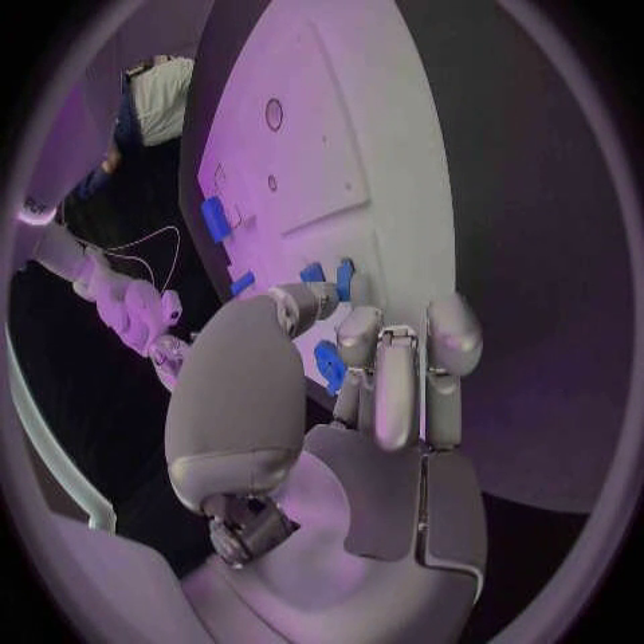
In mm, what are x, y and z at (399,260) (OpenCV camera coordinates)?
(52, -35, 119)

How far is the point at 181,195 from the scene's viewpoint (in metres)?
0.397

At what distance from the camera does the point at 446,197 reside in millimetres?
80

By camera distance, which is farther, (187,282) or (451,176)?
(187,282)

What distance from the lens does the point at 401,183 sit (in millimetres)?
92

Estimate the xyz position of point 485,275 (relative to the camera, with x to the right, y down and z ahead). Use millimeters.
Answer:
(99, -24, 85)

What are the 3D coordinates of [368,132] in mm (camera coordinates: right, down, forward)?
(27, -94, 87)

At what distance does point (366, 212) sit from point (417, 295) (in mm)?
60

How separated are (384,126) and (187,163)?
450 mm

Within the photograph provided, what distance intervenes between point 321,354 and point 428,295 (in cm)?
15.4

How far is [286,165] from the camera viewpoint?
128 millimetres

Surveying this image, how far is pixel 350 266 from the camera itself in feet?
0.450

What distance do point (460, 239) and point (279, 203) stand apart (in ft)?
0.493

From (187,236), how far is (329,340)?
57.9 centimetres

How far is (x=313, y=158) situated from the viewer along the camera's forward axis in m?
0.111

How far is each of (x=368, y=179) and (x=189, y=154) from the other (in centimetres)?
40.7

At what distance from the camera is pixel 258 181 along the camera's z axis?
0.527 ft

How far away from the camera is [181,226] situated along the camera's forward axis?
46.7cm

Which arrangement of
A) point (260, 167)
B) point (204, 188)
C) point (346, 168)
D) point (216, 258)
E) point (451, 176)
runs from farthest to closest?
point (216, 258) > point (204, 188) > point (260, 167) > point (346, 168) > point (451, 176)

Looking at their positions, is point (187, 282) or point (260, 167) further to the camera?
point (187, 282)

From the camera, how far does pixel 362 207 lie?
11.6 cm

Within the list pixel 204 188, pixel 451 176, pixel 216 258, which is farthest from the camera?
pixel 216 258

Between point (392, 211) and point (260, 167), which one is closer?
point (392, 211)
